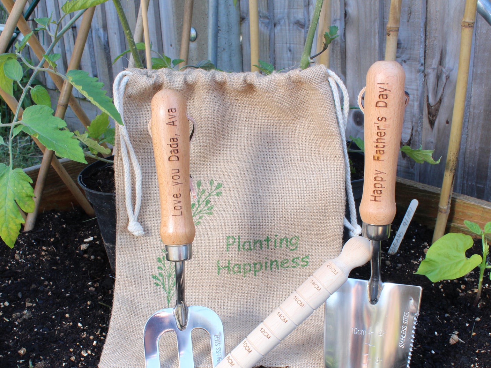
What's the distance to the jute drawstring bag at (x=232, y=207) from the camera position (mm)? Return JSON. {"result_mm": 638}
Estimate how far from the lens the hand trowel at (x=373, y=303) is. I need it in mm. Return JSON. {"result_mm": 583}
Does the black plastic plant pot at (x=102, y=208) appear closer to the camera than the wooden dibber at (x=282, y=321) in this picture? Return JSON. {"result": false}
camera to the garden fork at (x=176, y=246) distance pls
I need it in mm. Return JSON. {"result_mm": 535}
Give me the range from the camera to the bamboo cane at (x=60, y=114). I need it in mm. Return JSON. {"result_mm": 779}
If I'm looking through this camera, how far away is the spot at pixel (x=314, y=82) (mm)? Return JSON. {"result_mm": 594}
